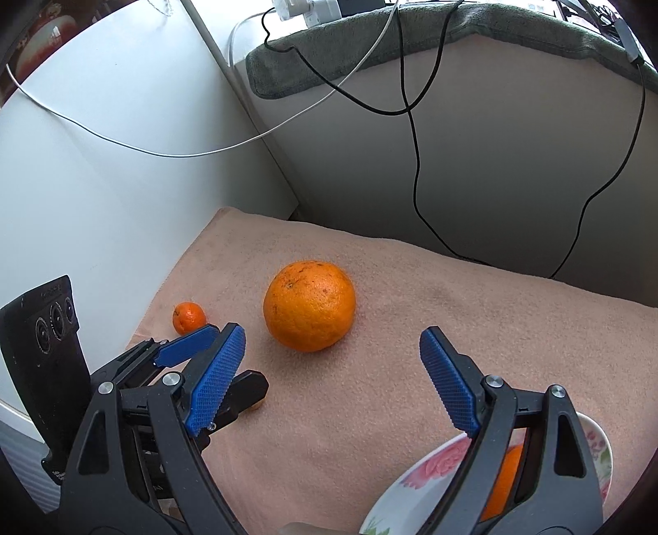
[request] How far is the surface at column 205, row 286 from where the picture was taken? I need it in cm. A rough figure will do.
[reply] 29cm
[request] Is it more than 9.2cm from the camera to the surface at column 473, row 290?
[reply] Yes
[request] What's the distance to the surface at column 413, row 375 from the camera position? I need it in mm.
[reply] 159mm
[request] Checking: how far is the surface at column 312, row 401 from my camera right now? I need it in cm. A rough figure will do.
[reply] 17cm
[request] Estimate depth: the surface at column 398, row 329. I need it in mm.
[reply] 183mm
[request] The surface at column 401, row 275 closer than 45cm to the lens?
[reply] Yes
